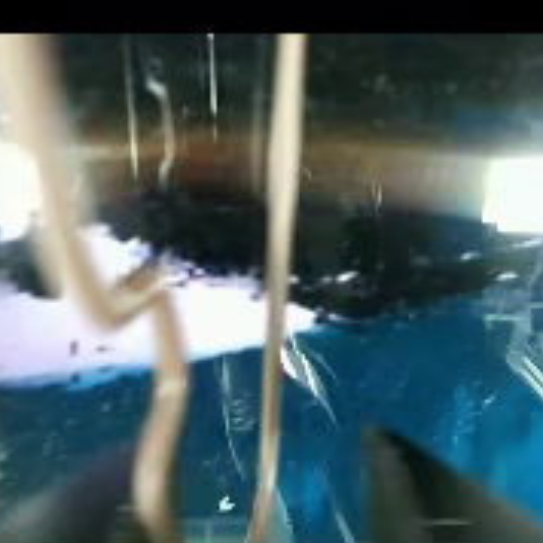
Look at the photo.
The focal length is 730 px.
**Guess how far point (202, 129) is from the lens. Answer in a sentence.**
Seen from the camera, point (202, 129) lies at a depth of 19.1 cm.

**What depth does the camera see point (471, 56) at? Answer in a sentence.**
The range from the camera to point (471, 56) is 19.2 cm.

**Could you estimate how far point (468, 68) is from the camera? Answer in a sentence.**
In camera coordinates, point (468, 68) has a depth of 19.3 cm.

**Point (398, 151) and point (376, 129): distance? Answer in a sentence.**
The actual distance between point (398, 151) and point (376, 129) is close to 0.9 cm.

